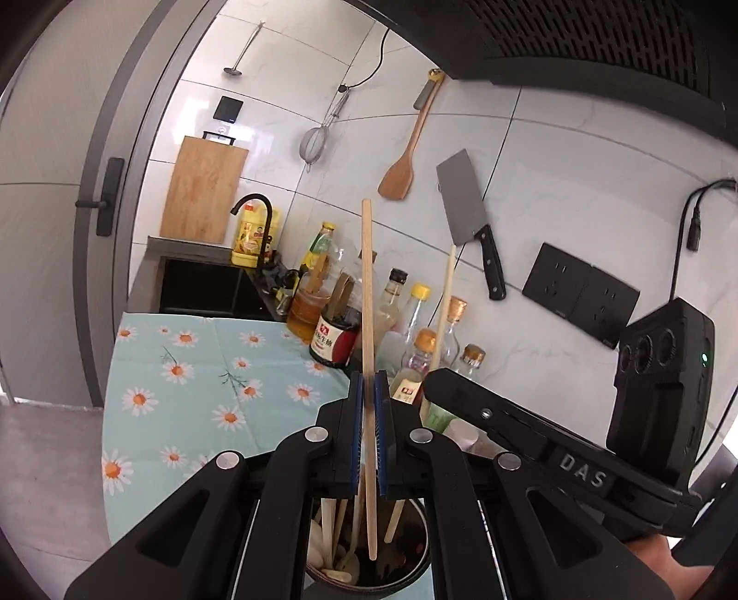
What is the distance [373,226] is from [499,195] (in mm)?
320

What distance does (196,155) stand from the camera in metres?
0.725

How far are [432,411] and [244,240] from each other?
860 mm

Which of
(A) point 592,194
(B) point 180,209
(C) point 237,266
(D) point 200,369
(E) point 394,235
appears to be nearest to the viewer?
(A) point 592,194

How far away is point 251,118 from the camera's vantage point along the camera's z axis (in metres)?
0.776

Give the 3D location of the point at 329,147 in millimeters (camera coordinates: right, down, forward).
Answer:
(-142, -554, 866)

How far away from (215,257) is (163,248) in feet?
0.689

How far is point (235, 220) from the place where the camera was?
933 millimetres

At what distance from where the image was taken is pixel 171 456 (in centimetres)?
25.4

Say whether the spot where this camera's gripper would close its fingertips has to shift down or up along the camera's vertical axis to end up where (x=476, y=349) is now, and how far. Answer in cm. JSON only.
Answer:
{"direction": "down", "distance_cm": 2.6}

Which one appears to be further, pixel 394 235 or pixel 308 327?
pixel 308 327

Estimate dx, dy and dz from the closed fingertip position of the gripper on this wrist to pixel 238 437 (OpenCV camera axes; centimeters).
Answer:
(-18.4, 14.5, 20.7)

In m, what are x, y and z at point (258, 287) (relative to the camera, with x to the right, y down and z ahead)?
(-0.356, -0.068, 0.852)

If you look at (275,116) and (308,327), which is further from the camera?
(275,116)

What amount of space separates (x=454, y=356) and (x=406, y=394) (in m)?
0.095

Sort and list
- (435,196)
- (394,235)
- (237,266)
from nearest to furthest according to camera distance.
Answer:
(435,196)
(394,235)
(237,266)

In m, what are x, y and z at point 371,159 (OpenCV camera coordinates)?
(0.001, -0.401, 0.690)

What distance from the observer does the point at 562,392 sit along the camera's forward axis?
331 millimetres

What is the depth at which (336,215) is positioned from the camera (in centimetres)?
78.8

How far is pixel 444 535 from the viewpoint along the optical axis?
44 mm

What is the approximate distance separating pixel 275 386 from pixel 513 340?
1.329 feet

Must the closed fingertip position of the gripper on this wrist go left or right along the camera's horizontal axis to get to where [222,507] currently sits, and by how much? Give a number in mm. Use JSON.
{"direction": "left", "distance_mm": 34}

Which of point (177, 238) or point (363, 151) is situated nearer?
point (363, 151)

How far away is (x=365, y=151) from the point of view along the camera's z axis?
714 millimetres

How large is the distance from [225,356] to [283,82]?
954 millimetres

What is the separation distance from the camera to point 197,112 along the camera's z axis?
0.653 meters

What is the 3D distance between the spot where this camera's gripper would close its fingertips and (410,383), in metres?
0.306
